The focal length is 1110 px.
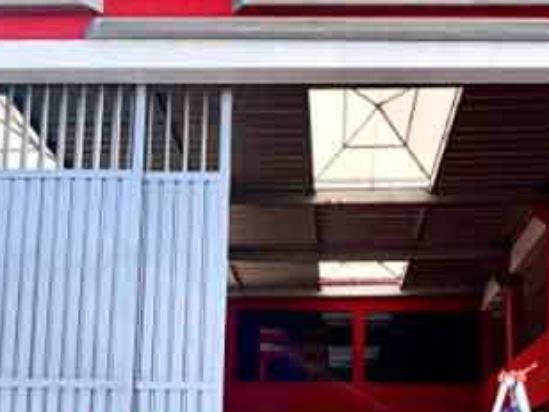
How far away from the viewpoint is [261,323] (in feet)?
92.3

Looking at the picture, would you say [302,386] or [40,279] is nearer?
[40,279]

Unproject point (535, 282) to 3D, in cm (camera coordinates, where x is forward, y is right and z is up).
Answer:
(2302, 545, -160)

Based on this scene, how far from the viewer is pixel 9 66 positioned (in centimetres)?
1025

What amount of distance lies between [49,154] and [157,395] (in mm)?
2710

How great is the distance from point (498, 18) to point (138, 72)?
328 centimetres

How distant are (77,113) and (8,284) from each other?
205 cm

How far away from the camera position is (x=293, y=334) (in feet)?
91.9

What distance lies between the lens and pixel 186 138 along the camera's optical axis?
408 inches

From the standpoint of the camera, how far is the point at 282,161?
16.9m

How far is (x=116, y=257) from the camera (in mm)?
10271

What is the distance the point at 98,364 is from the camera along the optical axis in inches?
393

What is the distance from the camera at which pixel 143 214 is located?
1043 centimetres

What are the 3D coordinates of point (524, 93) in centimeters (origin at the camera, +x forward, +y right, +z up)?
(1338, 301, 134)

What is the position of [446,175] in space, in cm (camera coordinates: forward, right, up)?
(1746, 271, 47)

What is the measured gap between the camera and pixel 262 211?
65.2 feet

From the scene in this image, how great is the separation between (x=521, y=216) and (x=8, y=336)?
12004mm

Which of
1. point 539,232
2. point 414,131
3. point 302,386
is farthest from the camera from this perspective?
point 302,386

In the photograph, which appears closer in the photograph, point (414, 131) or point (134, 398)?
point (134, 398)

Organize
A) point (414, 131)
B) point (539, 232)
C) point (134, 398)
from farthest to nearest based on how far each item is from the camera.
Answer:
point (539, 232)
point (414, 131)
point (134, 398)

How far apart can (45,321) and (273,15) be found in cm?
346

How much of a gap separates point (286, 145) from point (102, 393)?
6903 millimetres

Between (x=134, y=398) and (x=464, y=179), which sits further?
(x=464, y=179)
